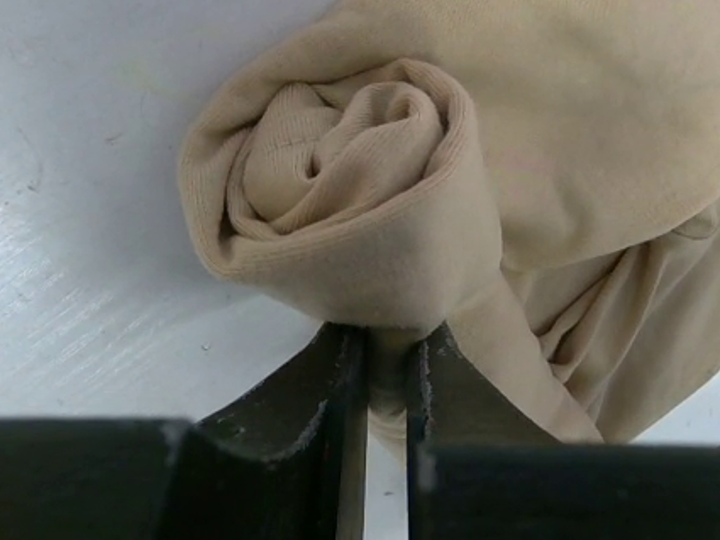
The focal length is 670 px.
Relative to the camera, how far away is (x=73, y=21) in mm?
111

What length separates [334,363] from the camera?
0.335ft

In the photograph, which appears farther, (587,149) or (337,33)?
(587,149)

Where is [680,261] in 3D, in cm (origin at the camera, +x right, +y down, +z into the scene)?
(10.4, -0.3, 20.6)

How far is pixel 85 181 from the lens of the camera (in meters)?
0.127

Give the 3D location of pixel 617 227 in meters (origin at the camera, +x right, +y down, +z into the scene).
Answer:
(0.071, -0.012, 0.176)

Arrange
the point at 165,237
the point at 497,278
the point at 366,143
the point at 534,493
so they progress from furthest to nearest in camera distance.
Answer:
the point at 497,278 > the point at 165,237 > the point at 366,143 > the point at 534,493

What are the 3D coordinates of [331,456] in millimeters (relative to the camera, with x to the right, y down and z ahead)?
(-3, 23, 83)

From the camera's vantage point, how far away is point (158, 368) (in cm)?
15.8

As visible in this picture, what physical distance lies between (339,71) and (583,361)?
140 mm

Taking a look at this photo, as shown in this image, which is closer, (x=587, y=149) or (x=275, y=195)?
(x=275, y=195)

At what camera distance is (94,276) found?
138 millimetres

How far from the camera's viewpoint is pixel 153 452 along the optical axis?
39 mm

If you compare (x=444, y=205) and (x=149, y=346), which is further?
(x=149, y=346)

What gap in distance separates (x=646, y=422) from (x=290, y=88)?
20.3 cm

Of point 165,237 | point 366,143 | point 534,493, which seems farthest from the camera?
point 165,237

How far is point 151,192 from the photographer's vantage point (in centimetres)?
13.3

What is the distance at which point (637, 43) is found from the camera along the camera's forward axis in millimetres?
146

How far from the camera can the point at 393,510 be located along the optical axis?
236 mm

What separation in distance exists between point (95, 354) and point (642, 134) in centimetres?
14.2

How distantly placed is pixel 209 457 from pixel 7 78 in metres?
0.095

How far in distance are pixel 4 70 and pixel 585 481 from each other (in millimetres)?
113

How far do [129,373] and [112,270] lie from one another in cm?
2.9
